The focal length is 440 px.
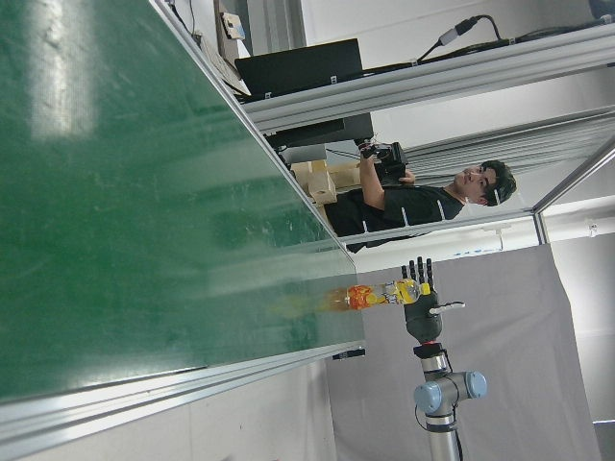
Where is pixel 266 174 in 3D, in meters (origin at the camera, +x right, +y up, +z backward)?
(-0.051, 0.068, -0.537)

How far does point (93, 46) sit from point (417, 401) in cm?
118.6

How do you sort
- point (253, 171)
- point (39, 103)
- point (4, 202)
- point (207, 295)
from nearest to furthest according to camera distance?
point (4, 202) → point (39, 103) → point (207, 295) → point (253, 171)

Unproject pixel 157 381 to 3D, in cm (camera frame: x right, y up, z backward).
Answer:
(-8.2, -8.2, -24.0)

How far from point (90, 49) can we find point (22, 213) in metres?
0.102

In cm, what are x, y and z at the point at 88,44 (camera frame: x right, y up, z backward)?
(-11.0, 9.3, -22.2)

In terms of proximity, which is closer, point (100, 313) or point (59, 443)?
point (59, 443)

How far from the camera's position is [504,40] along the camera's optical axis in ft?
2.249

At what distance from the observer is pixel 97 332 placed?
0.197m

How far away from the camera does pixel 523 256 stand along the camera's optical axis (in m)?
1.678

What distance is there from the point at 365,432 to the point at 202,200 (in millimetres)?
1585

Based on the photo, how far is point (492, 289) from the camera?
1681 millimetres

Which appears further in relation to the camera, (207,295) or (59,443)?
(207,295)

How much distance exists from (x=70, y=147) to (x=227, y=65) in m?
1.127

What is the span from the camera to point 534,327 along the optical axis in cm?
162.5

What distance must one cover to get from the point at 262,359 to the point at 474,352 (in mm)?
1441

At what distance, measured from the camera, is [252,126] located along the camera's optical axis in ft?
1.653

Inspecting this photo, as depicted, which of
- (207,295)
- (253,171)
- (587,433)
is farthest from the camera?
(587,433)

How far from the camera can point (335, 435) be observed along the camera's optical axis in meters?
1.696

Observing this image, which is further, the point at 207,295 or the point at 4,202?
the point at 207,295

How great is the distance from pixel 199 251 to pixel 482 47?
1.949 feet

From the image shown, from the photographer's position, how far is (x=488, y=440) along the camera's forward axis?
5.180 ft

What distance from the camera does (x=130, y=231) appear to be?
232mm
